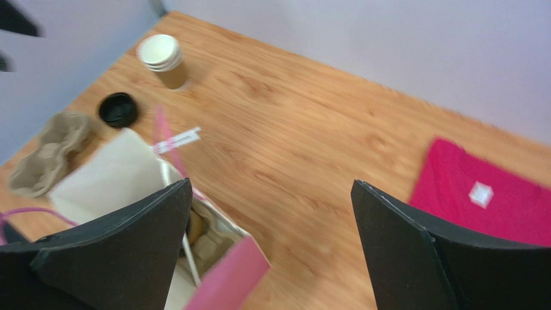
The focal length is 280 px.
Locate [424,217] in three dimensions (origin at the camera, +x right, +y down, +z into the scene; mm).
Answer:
(51, 21, 93)

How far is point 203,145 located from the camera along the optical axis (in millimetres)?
641

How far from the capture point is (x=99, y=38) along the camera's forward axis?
782 millimetres

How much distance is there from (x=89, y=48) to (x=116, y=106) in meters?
0.23

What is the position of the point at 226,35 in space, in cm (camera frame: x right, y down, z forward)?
(-13.3, -34.7, 80.7)

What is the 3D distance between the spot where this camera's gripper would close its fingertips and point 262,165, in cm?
45.4

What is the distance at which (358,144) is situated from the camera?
0.60 m

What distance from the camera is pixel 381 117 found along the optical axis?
62.9 cm

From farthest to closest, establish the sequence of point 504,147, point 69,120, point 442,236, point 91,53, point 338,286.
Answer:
point 91,53 → point 69,120 → point 504,147 → point 338,286 → point 442,236

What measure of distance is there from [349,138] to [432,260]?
557 millimetres

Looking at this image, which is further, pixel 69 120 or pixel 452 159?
pixel 69 120

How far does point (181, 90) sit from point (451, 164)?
0.64 m

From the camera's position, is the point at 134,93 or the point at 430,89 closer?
the point at 430,89

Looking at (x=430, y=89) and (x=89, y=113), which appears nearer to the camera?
(x=430, y=89)

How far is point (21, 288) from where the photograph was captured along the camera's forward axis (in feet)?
0.18

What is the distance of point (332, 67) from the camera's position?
712 millimetres

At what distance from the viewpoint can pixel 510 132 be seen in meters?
0.58

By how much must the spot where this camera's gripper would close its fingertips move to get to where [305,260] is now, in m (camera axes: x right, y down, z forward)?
(0.062, 0.177, 0.357)

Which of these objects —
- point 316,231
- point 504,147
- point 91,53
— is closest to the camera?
point 316,231

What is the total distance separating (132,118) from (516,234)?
2.678 feet

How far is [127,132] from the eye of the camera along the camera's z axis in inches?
13.70

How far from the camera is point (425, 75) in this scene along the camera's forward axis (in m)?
0.58

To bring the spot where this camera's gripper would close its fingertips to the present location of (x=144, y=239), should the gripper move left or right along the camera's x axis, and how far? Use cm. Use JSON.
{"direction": "left", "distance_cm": 4.4}

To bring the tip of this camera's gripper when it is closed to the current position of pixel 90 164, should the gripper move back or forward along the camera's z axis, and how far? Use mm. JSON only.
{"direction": "forward", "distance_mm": 182}

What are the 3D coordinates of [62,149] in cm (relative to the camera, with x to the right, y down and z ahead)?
(-46.2, -1.0, 60.6)

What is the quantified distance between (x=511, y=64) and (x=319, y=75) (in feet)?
1.23

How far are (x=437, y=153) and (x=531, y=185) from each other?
0.17 metres
